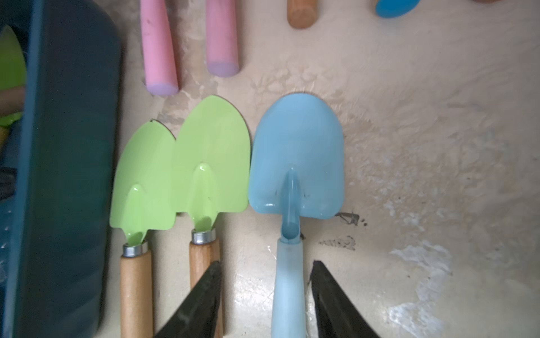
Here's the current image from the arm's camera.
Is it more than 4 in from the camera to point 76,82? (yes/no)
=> yes
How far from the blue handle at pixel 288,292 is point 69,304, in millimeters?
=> That's roughly 176 mm.
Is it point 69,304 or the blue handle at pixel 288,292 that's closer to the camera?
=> The blue handle at pixel 288,292, I think.
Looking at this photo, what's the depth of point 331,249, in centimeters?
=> Point 331,249 sits about 14.0 cm away.
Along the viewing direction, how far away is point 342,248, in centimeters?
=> 13.8 cm.
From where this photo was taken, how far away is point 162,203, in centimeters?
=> About 16.8 cm.
